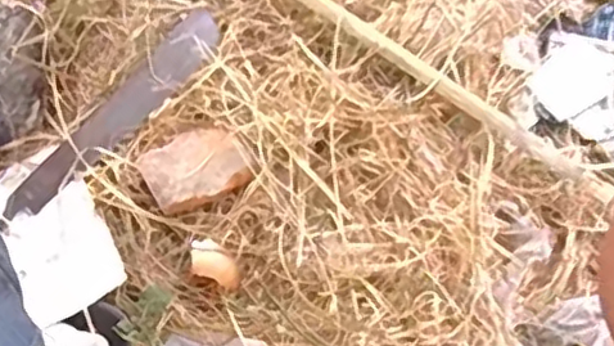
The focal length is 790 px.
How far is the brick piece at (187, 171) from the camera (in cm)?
75.2
